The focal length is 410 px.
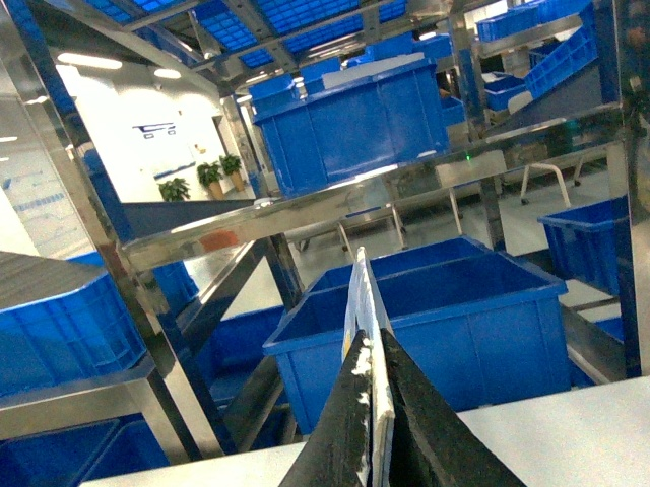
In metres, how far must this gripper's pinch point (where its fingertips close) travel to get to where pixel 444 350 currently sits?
0.564

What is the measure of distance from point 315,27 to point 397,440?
0.969 m

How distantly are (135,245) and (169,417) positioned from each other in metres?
0.285

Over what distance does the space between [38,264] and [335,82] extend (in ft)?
2.618

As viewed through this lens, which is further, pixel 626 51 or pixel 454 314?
pixel 454 314

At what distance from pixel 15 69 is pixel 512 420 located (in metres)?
0.744

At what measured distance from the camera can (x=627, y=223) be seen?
1.560ft

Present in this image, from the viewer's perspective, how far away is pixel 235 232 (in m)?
0.529

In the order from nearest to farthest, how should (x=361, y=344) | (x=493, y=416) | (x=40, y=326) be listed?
(x=361, y=344), (x=493, y=416), (x=40, y=326)

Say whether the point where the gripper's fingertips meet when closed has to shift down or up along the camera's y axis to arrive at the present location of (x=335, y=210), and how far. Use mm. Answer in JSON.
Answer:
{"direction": "up", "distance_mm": 73}

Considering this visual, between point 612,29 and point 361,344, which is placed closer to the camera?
point 361,344

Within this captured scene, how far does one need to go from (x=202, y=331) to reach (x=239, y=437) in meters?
0.215

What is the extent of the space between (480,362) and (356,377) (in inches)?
23.79

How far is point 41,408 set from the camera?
26.12 inches

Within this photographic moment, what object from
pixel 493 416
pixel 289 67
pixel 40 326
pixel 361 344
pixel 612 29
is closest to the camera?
pixel 361 344

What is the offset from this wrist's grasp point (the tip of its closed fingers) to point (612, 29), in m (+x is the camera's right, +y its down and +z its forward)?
(0.270, -0.246, 0.309)

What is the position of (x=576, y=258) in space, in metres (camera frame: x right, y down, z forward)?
(0.623, 0.017, 1.053)

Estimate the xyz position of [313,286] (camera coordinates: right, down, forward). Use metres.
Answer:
(-0.059, 0.096, 1.133)

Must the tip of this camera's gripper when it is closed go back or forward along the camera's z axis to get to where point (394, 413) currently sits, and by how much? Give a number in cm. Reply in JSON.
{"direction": "back", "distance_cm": 2.3}

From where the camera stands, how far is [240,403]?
0.822 metres

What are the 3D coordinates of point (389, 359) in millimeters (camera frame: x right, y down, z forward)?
(11, 22, 84)

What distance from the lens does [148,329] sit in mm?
588

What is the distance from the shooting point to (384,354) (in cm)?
8.6

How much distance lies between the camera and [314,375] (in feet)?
2.196

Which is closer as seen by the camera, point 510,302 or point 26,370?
point 510,302

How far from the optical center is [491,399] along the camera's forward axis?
0.632 m

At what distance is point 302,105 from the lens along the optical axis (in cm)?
75.2
